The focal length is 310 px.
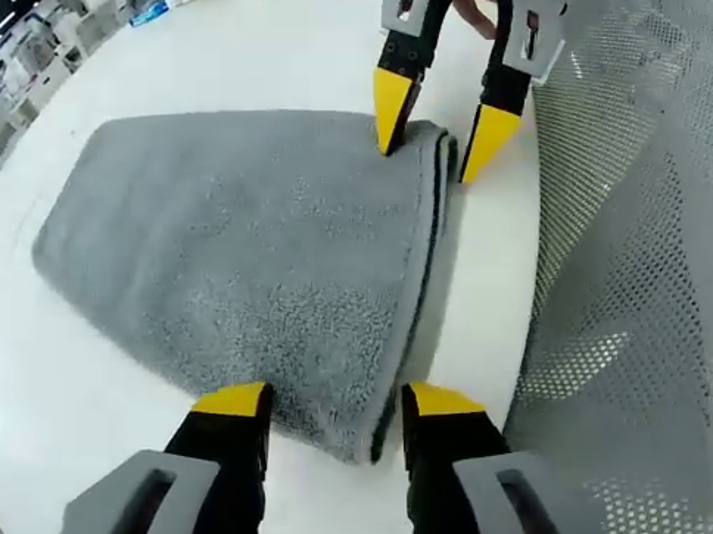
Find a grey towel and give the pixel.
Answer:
[257, 255]

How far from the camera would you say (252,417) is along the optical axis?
0.083m

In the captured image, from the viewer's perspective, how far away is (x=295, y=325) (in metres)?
0.129

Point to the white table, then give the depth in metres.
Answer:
(227, 47), 0.291 metres

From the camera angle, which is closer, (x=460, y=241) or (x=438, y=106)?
(x=460, y=241)

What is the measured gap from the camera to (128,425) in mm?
136

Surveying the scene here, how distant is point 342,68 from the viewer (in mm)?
230

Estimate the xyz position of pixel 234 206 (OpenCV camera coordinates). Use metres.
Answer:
(-0.066, -0.032, 0.157)

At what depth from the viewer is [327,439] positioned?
0.116 metres

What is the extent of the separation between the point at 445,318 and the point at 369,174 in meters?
0.084

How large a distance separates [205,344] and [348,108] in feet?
0.598

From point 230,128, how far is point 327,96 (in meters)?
0.081

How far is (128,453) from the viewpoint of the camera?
0.128 meters

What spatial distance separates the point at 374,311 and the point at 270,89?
21.6cm

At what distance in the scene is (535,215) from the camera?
6.05 inches

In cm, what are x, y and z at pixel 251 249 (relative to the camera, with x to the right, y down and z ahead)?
(-5.1, -0.8, 14.6)

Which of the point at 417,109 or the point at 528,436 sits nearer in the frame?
the point at 528,436

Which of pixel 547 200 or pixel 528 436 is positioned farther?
pixel 547 200

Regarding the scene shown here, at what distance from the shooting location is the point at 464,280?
0.480 feet
